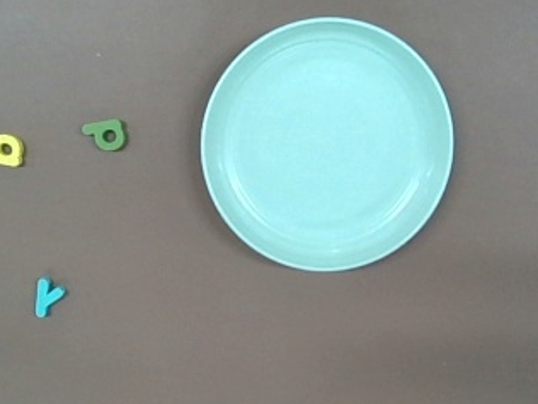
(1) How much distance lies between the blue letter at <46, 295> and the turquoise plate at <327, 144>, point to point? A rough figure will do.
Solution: It comes to 11 in.
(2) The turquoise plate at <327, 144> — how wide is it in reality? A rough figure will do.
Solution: It's about 8 in across.
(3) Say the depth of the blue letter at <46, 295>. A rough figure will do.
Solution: Estimated at 22 in.
